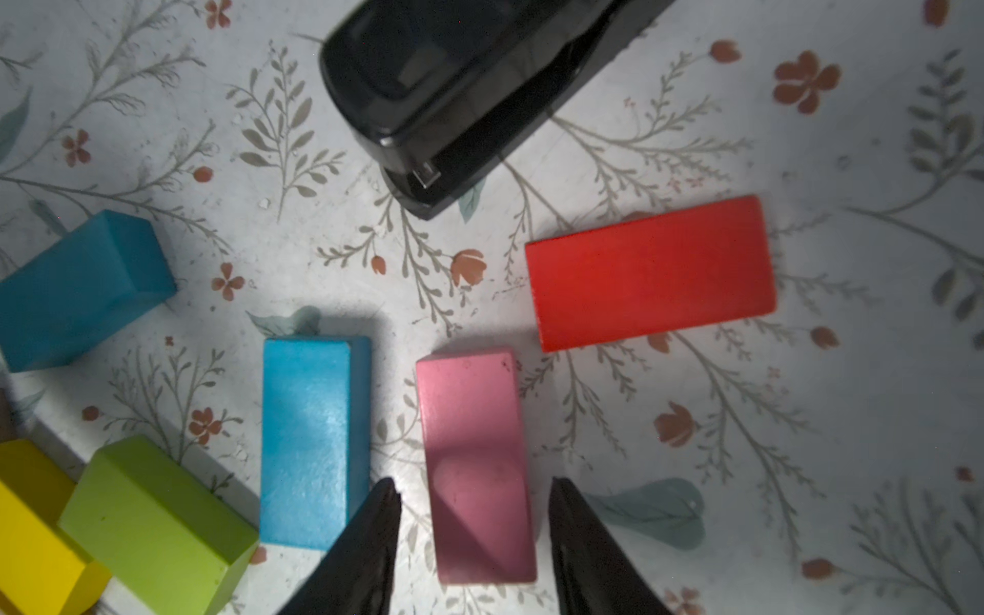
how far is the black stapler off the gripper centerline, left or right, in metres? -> left 0.003
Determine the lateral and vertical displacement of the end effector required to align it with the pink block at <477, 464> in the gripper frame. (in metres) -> left 0.000, up 0.006
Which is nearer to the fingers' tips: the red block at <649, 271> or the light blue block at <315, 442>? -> light blue block
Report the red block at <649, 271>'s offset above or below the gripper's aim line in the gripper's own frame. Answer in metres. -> up 0.054
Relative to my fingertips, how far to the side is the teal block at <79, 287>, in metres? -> left 0.135
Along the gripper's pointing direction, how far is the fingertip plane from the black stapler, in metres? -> 0.018
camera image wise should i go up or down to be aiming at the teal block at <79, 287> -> up
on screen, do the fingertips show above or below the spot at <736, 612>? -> above
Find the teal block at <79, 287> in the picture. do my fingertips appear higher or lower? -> lower
